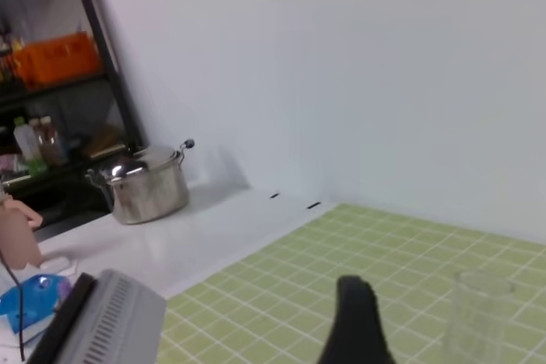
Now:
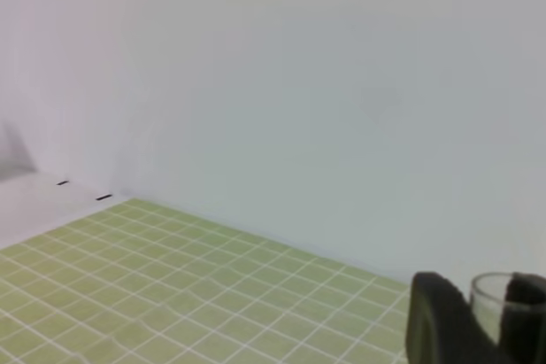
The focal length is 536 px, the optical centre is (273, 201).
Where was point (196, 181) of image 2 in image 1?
[404, 181]
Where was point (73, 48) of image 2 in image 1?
[277, 74]
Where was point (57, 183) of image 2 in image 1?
[271, 196]
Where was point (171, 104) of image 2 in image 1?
[374, 112]
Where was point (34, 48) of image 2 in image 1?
[242, 80]
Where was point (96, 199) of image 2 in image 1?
[308, 208]
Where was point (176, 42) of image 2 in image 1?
[376, 53]
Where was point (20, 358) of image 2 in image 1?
[286, 350]
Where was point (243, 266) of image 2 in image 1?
[468, 261]
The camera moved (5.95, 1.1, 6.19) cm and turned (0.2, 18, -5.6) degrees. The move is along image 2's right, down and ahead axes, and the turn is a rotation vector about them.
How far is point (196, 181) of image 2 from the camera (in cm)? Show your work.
Same point in image 1: (404, 181)
Lens distortion: small
Corrected for the turn = (404, 181) rotated by (-0.2, -18, 5.6) degrees = (234, 188)
Parallax in x = 234 - 196 = 38 px
Pixels from centre = 234 - 273 = -39 px
Depth = (focal length * move right - pixels from centre * move ahead) / parallax = (536 * 5.95 - (-39) * 6.19) / 38 = (3189.2 - (-241.41)) / 38 = 3430.61 / 38 = 90.3 cm
